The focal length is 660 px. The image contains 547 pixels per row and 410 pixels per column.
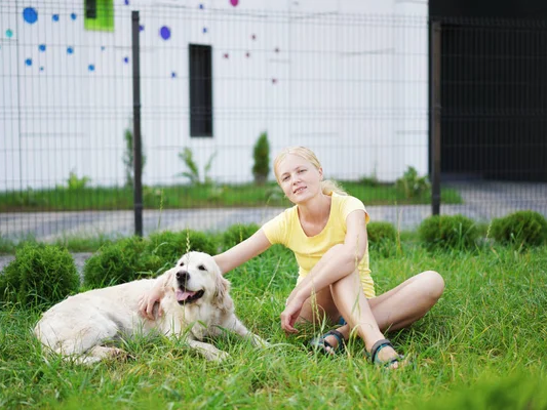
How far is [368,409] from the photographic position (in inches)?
107

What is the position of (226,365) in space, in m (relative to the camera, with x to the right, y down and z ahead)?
(-0.23, 0.79, 3.26)

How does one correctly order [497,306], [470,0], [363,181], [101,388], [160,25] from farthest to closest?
[470,0] → [160,25] → [363,181] → [497,306] → [101,388]

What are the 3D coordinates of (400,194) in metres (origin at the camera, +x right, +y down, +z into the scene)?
(2.18, -0.18, 11.37)

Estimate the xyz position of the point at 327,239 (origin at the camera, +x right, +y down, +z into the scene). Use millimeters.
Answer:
(322, 204, 3923)

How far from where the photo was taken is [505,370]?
3.17 metres

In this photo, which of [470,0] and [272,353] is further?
[470,0]

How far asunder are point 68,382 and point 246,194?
9160 millimetres

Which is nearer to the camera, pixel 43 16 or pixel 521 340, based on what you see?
pixel 521 340

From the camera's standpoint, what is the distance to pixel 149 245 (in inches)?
213

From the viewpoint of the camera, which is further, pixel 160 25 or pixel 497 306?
pixel 160 25

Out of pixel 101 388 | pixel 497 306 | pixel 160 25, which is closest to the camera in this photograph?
pixel 101 388

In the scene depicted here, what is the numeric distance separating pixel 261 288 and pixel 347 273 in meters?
1.69

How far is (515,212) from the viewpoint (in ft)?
22.2

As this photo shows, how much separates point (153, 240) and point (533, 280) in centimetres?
296

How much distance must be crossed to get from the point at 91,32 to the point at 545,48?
395 inches

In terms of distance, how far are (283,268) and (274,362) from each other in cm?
242

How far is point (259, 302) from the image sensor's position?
14.8 feet

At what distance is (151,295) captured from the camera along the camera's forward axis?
3.71 m

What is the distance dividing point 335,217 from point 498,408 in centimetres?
216

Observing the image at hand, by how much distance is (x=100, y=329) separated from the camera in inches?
140

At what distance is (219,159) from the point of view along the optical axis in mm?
13582

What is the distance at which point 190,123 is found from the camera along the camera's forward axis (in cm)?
1370
